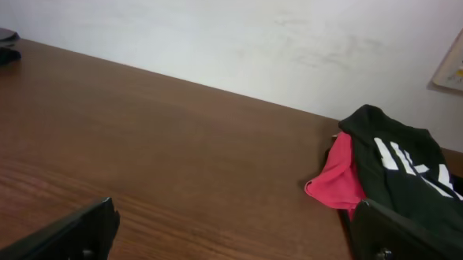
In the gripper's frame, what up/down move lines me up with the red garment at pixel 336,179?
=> Down 17.3 cm
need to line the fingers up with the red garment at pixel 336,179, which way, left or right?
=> Right
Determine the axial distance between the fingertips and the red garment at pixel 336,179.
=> 24.0 cm
